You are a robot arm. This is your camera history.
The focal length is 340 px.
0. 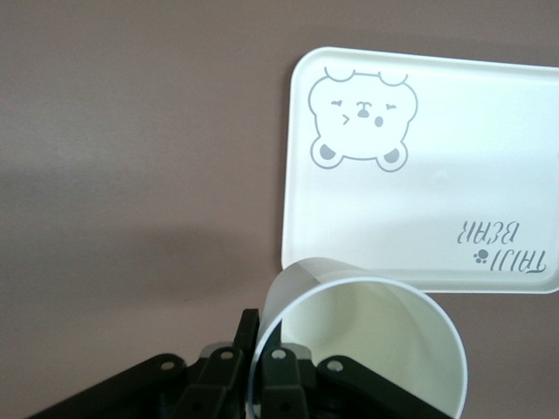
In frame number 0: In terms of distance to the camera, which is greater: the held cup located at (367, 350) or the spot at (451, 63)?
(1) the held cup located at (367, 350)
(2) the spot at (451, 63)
(2) the spot at (451, 63)
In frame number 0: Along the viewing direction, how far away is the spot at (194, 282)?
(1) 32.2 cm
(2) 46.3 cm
(1) 32.2 cm
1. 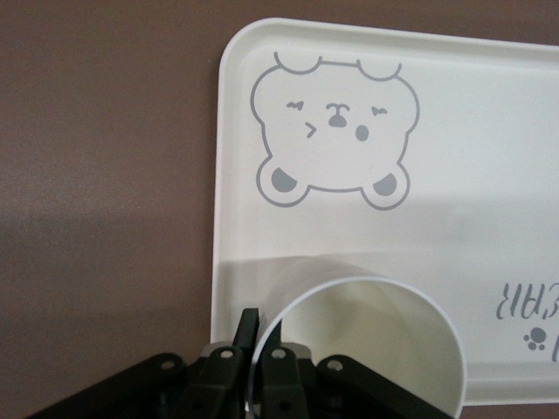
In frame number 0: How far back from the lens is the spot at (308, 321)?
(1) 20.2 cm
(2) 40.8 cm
(1) 20.2 cm
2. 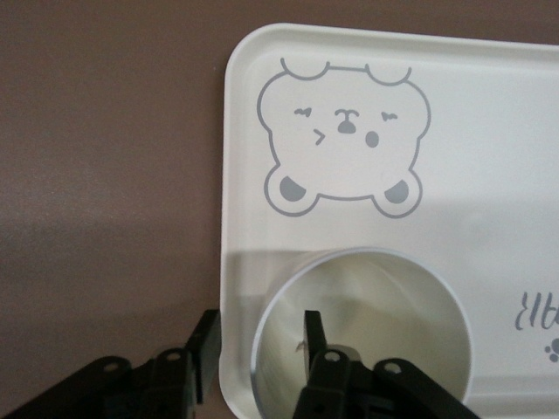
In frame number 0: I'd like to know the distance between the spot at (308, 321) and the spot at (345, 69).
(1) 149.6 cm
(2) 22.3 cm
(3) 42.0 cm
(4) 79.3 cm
(2) 22.3 cm
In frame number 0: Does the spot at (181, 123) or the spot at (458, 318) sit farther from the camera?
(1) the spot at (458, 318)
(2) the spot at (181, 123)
(1) the spot at (458, 318)
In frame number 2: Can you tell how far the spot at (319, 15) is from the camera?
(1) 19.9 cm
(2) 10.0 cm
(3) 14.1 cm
(1) 19.9 cm
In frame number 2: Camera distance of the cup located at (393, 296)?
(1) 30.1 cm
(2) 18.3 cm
(2) 18.3 cm
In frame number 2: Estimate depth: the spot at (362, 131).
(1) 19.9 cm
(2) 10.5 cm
(1) 19.9 cm
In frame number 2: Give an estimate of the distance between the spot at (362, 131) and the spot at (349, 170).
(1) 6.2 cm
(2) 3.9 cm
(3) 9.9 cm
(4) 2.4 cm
(4) 2.4 cm
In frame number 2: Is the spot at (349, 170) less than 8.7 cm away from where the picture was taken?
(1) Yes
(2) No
(2) No
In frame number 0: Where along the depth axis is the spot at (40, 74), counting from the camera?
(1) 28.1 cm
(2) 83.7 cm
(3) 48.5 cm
(1) 28.1 cm
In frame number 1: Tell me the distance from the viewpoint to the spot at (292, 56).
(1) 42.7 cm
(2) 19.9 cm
(2) 19.9 cm
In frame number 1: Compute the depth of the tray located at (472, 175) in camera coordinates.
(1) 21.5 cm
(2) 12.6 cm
(1) 21.5 cm
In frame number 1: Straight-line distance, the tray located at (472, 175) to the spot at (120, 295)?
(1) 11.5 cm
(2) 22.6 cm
(2) 22.6 cm
